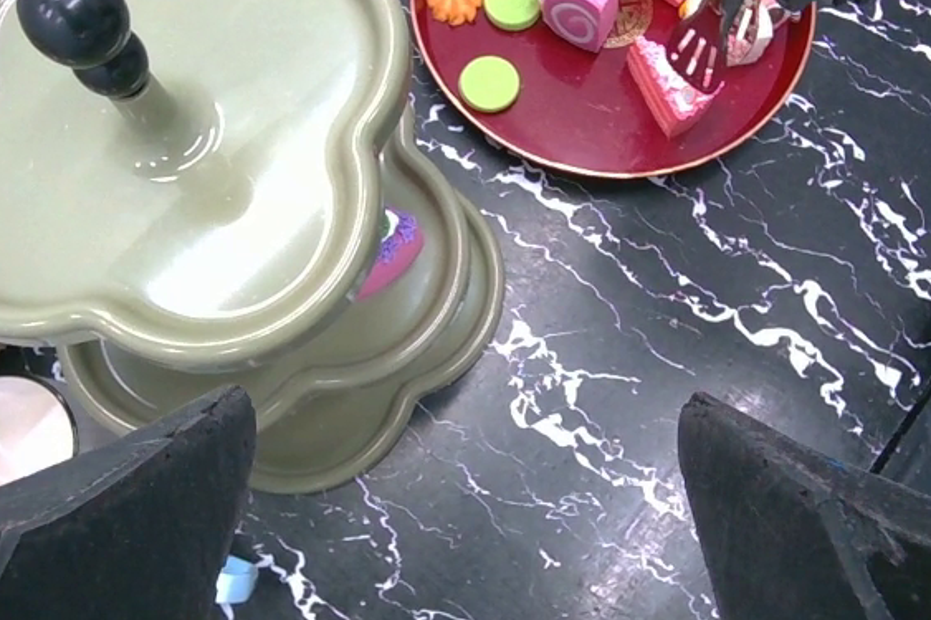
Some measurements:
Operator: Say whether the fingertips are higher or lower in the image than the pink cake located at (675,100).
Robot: lower
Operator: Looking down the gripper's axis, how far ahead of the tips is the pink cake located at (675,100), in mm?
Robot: about 353 millimetres
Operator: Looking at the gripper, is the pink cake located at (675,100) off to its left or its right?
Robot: right
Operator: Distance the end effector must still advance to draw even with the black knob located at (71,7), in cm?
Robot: about 11.2 centimetres
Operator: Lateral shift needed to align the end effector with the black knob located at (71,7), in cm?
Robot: 11.1 centimetres to the left
